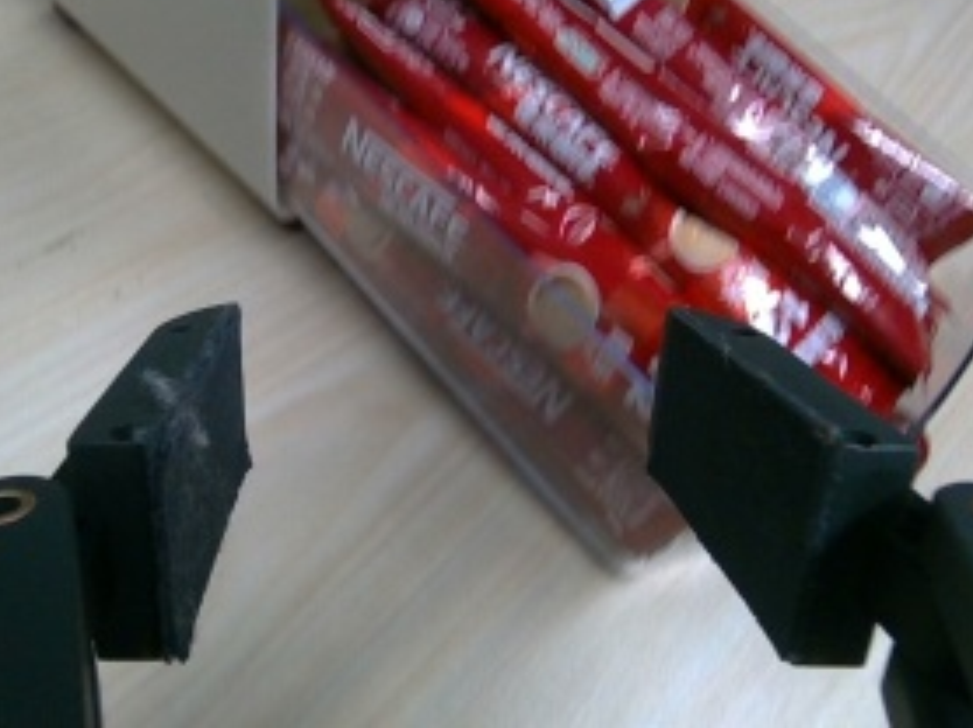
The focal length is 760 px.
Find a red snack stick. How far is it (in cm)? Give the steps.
Location: (698, 159)
Edge pixels: (655, 177), (702, 120)
Apparent size = √((702 − 655)² + (177 − 120)²) = 74 px
Actual size ≈ 1.6 cm
Distance = focal length × actual size / apparent size = 760 × 1.6 / 74 = 16.4 cm
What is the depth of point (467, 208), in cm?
15.6
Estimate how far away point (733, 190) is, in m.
0.158
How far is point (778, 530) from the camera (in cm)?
7.6
